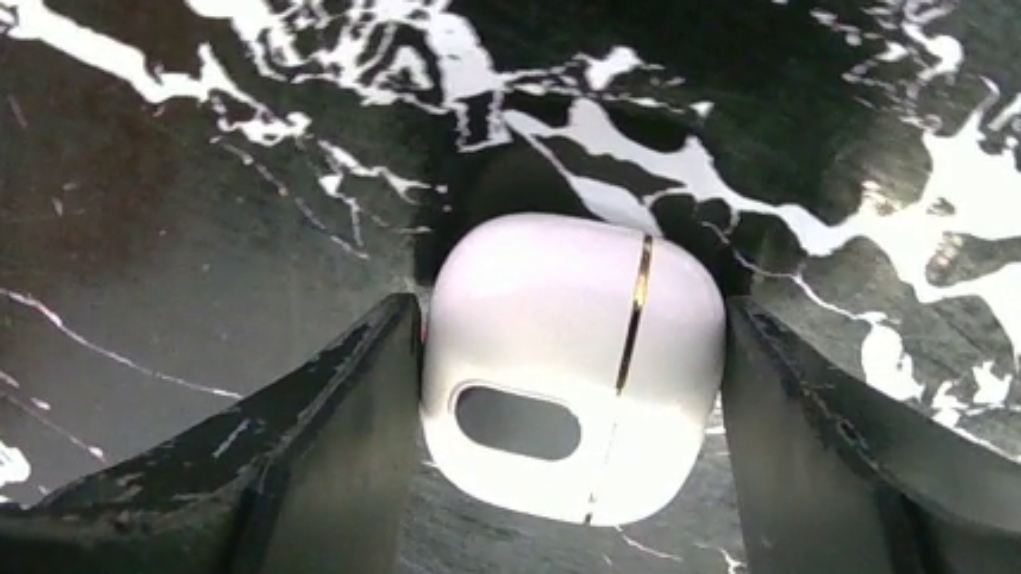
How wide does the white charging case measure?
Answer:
4.4 centimeters
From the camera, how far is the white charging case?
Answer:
13.2 centimeters
